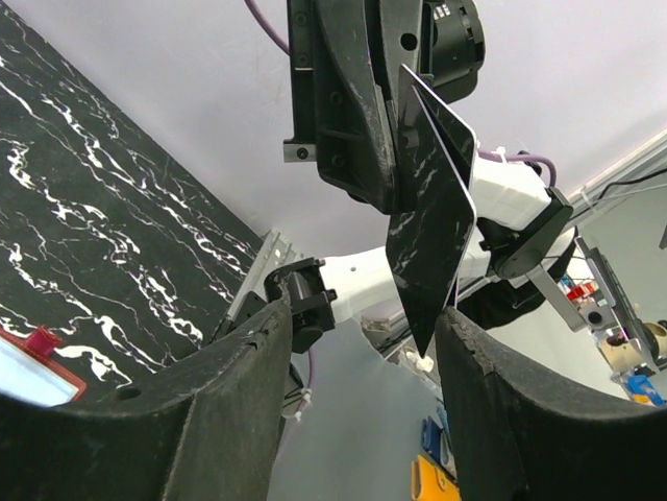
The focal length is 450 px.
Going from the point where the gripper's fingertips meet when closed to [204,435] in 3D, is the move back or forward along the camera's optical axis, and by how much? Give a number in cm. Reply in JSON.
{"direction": "back", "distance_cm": 8.1}

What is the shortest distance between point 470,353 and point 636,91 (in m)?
0.741

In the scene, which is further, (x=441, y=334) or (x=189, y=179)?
(x=189, y=179)

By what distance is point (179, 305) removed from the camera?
54.5 centimetres

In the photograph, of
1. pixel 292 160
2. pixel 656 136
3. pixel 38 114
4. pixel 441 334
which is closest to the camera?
pixel 441 334

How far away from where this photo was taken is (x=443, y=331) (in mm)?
120

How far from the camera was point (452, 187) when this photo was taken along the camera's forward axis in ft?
0.412

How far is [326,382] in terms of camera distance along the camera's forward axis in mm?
667

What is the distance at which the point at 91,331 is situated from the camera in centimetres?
44.2

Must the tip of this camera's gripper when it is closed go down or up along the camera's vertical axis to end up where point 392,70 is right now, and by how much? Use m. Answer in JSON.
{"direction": "up", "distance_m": 0.097}

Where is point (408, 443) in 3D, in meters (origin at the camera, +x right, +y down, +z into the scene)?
(0.124, 0.318, 0.732)

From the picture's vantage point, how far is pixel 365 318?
896 mm

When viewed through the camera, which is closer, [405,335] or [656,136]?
[656,136]

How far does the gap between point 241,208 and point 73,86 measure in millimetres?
288

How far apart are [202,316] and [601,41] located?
66.3 cm

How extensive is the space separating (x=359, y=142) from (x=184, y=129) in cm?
60.5

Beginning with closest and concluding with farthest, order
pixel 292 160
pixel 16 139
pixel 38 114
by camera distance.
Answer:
pixel 292 160
pixel 16 139
pixel 38 114

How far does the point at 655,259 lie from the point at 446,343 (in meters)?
3.456

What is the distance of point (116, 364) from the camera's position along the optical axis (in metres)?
0.438

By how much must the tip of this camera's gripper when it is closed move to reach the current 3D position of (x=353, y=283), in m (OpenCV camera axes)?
(0.014, 0.018, 0.354)

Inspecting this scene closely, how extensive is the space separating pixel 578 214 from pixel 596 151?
0.338 feet

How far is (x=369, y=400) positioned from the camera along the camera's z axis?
72.2 cm

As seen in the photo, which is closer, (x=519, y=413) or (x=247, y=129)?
(x=519, y=413)

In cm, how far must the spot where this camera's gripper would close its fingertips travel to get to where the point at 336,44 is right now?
11.7

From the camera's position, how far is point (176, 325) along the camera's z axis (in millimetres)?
523

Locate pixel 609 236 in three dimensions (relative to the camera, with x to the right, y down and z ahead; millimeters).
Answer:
(1996, -102, 3099)

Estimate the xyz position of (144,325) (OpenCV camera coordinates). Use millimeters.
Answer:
(-199, 79, 491)
